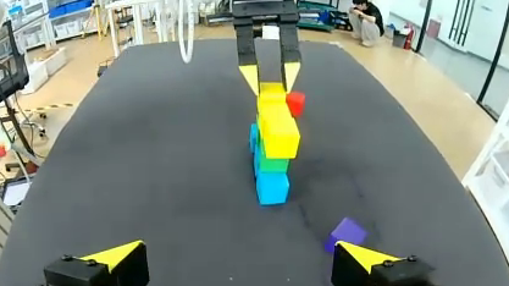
- If the arm drove the camera straight at either of the red cube at (294, 99) or the purple cube at (348, 231) at the same speed, which would leave less time to stop before impact?
a. the purple cube
b. the red cube
- a
- After rotating the image 180 degrees, would the purple cube at (348, 231) be shown higher than the small matte blue cube at (272, 185)?
a. yes
b. no
- a
- Would the purple cube at (348, 231) need a longer hook than the red cube at (294, 99) to pull it in to the camera?
a. yes
b. no
- b
- Suppose you tipped the photo onto its side so its top edge faced right. Which of the purple cube at (348, 231) or the small matte blue cube at (272, 185) would sit nearer the left edge?
a. the small matte blue cube
b. the purple cube
- b
